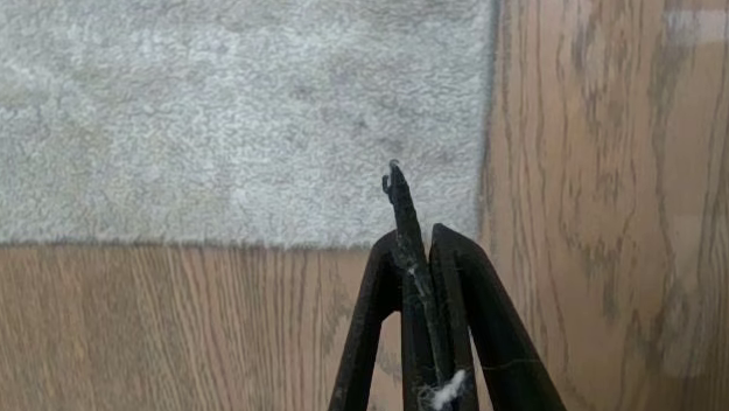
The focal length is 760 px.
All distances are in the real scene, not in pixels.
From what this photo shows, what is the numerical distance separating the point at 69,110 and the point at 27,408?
0.761ft

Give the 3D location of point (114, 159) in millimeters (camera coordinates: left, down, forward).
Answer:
(154, -28, 473)

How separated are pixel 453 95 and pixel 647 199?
0.144 metres

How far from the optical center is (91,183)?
47.9cm

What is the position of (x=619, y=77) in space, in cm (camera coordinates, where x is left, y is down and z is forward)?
(-15.1, -7.4, 45.9)

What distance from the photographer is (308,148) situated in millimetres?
458

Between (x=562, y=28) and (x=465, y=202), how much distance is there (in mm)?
115

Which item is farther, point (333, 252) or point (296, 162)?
point (333, 252)

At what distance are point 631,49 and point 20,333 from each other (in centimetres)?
44.3

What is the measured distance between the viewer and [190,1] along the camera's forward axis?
0.442 metres

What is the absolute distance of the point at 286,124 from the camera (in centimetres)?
45.6

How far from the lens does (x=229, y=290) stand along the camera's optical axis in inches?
20.09

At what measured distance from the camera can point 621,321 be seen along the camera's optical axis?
50.8 centimetres

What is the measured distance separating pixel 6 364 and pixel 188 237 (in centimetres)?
18.2

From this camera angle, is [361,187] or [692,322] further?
[692,322]

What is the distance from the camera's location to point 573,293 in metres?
0.503

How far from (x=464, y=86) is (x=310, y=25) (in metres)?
0.094

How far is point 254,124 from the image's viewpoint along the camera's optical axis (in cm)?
45.8

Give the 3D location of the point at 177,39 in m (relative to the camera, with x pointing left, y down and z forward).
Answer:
(0.107, -0.094, 0.449)

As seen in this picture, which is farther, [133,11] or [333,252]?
[333,252]

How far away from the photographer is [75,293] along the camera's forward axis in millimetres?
515
